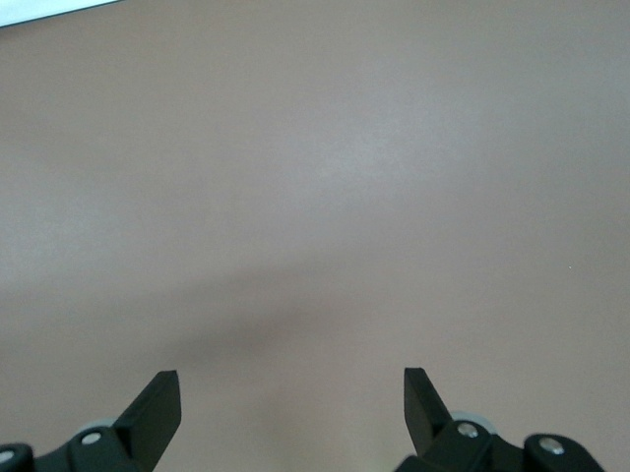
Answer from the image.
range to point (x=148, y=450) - 12.6 centimeters
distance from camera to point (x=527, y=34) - 60.4 centimeters
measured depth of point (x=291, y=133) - 62.3 centimeters
